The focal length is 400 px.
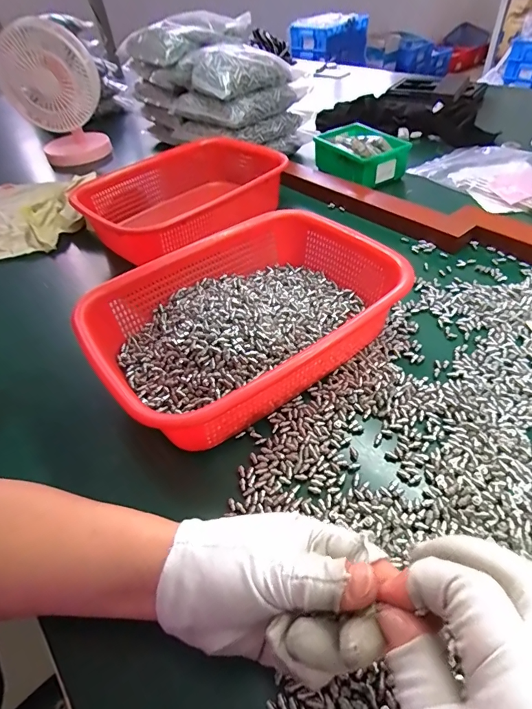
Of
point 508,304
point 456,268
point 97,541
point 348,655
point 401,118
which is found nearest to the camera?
point 348,655

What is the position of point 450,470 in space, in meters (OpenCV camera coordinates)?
(0.139, 0.087, 0.299)

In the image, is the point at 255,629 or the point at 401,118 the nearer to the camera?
the point at 255,629

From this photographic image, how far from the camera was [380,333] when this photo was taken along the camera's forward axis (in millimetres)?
409

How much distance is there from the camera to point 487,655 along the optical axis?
0.135 metres

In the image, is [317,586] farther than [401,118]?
No

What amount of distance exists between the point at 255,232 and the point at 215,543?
13.84 inches

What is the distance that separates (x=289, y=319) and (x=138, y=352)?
15.5 centimetres

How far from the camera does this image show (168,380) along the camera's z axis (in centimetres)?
36.0

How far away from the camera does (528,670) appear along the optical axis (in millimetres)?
127

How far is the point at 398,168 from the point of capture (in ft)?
2.122

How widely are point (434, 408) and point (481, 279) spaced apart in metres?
0.210

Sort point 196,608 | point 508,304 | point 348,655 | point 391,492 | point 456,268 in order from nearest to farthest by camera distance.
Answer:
point 348,655 < point 196,608 < point 391,492 < point 508,304 < point 456,268

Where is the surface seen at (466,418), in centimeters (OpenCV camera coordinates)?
(16.7, 5.3, 33.0)

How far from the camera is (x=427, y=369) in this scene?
14.72 inches

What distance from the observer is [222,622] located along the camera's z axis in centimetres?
19.4

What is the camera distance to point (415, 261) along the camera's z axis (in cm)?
50.2

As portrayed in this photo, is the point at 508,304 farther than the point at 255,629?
Yes

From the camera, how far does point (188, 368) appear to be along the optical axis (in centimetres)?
35.4

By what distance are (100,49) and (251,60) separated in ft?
2.728

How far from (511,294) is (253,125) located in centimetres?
52.4

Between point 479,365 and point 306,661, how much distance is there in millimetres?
294

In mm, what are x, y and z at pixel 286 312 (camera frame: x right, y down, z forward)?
(20, -43, 400)
